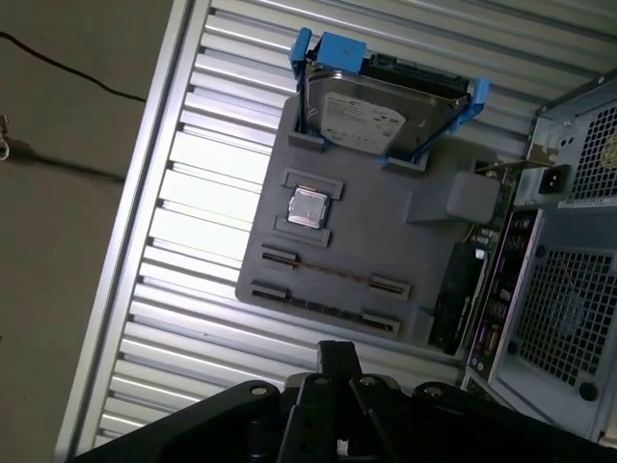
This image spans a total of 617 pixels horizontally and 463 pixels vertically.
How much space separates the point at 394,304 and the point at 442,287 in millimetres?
51

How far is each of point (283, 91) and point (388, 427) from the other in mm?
351

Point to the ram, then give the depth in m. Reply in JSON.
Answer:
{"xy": [333, 274], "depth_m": 0.371}

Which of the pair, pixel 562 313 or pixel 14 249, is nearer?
pixel 562 313

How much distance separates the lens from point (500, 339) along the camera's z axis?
327mm

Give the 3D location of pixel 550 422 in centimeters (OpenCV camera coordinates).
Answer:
(15.8, 12.3, 24.7)

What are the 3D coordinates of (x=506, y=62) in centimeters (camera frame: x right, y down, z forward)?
(19.8, -17.4, 37.9)

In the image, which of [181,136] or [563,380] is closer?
[563,380]

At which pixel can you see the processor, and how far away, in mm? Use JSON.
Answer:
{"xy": [306, 206], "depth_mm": 360}

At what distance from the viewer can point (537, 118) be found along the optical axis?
14.70 inches

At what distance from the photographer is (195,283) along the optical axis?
0.379 meters

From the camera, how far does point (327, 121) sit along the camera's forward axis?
304mm

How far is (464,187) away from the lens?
236 mm

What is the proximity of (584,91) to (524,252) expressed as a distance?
0.140m

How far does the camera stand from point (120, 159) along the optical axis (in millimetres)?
1131

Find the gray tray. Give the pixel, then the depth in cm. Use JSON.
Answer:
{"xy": [385, 231], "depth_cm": 37.2}

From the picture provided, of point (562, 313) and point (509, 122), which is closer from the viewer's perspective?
point (562, 313)

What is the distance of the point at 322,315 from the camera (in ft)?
1.212

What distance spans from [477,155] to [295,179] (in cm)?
18.3

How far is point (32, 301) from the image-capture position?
115.2 centimetres
